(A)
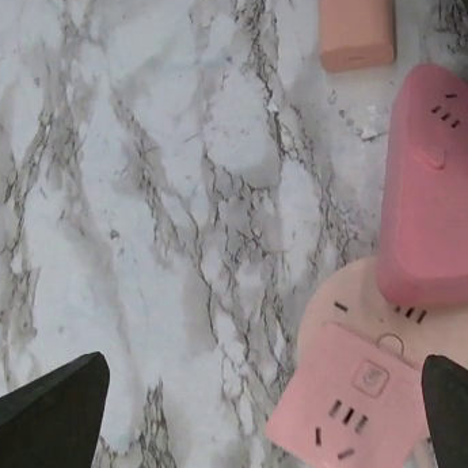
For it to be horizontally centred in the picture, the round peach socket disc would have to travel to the left.
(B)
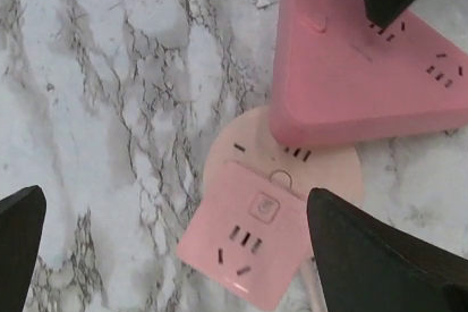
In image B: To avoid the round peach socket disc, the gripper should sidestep left.
